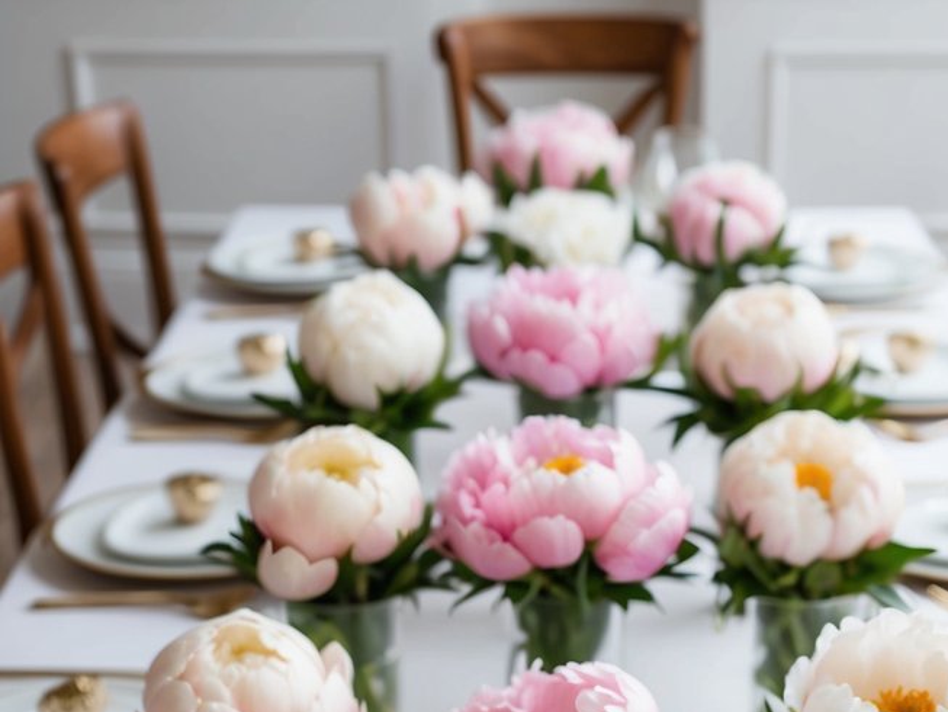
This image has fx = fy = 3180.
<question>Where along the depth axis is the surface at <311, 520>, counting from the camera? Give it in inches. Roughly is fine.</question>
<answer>Depth: 90in.</answer>
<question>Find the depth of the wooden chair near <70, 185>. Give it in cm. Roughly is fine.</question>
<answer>400cm from the camera.</answer>
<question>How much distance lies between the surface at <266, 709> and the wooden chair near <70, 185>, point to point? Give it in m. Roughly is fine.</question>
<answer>I'd say 2.23m.</answer>
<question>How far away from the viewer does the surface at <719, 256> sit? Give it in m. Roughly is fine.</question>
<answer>I'd say 3.26m.</answer>
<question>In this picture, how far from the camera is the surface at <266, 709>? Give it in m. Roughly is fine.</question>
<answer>1.94m.</answer>
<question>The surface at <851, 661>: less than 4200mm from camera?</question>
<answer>Yes</answer>
